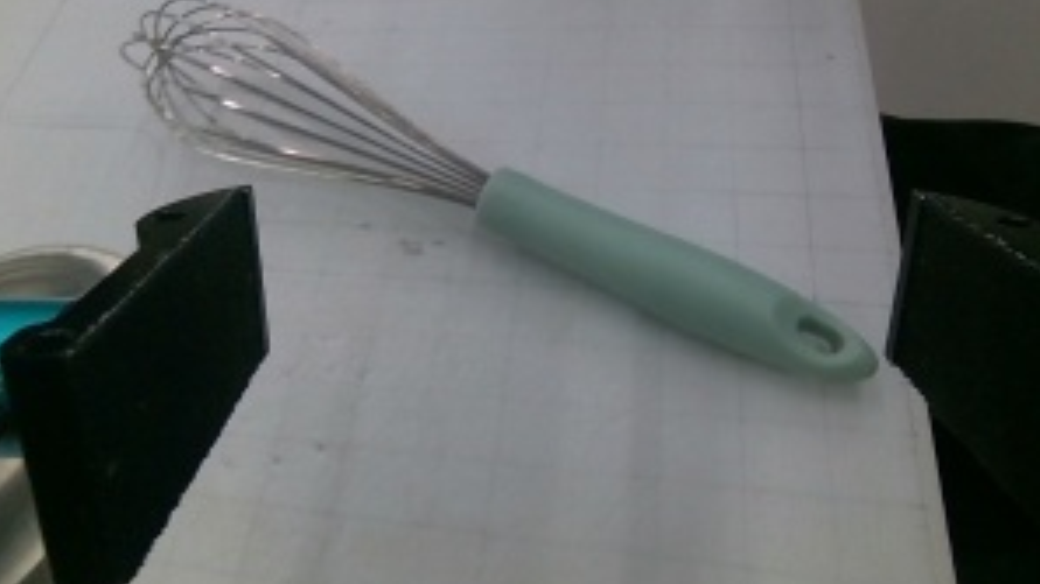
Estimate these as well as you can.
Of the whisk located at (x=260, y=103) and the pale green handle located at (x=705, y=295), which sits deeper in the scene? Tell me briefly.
The farther one is the whisk.

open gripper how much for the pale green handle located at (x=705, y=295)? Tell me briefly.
1.0 inches or so.

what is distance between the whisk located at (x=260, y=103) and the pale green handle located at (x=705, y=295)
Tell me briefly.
It comes to 7.9 inches.

